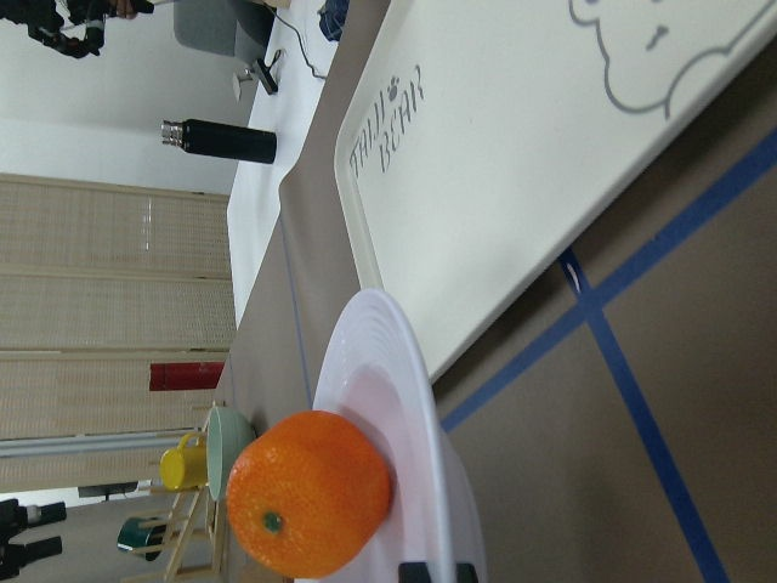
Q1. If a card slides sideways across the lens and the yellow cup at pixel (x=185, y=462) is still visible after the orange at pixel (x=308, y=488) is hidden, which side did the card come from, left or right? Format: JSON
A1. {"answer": "right"}

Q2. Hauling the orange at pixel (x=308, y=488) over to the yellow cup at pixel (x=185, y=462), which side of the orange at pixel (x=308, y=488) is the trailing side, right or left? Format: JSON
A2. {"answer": "right"}

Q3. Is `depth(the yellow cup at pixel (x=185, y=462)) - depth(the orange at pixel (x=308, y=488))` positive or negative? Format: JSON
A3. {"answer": "positive"}

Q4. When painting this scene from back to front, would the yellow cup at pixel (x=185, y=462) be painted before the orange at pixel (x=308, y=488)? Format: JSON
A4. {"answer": "yes"}

